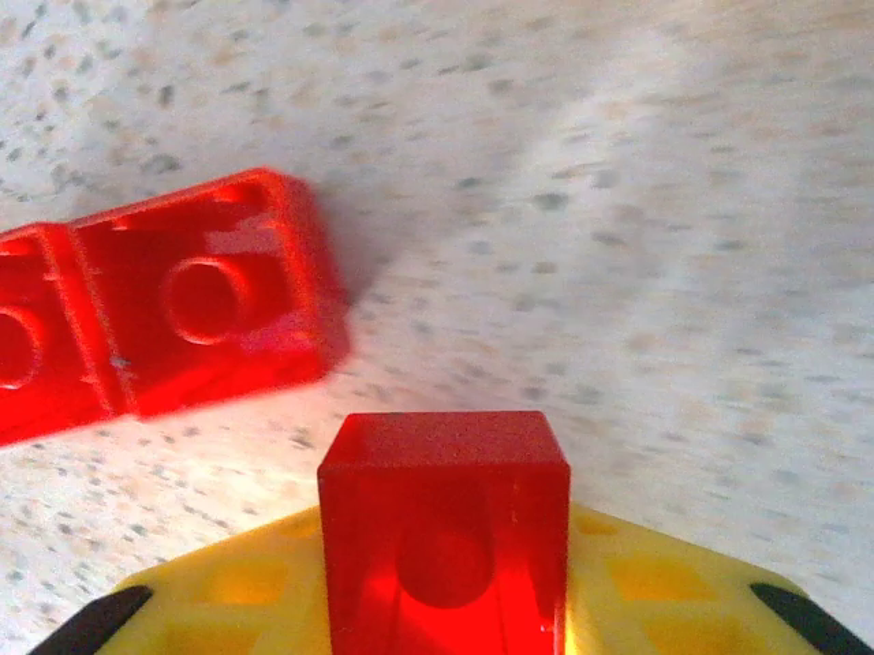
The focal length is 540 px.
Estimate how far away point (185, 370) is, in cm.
8.1
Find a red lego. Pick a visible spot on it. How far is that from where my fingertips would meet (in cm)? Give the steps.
Where the fingertips would meet: at (446, 531), depth ≈ 9.3 cm
Red lego: at (444, 505), depth ≈ 6.8 cm
Forward = object depth - fingertip depth = 6.8 - 9.3 = -2.5 cm
Right of the fingertips ≈ -0.1 cm
Down from the fingertips ≈ -1.3 cm
Total distance = √(forward² + right² + down²) = √((-2.5)² + (-0.1)² + (-1.3)²) = 2.8 cm
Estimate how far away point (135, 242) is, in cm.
7.9
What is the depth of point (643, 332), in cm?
9.6
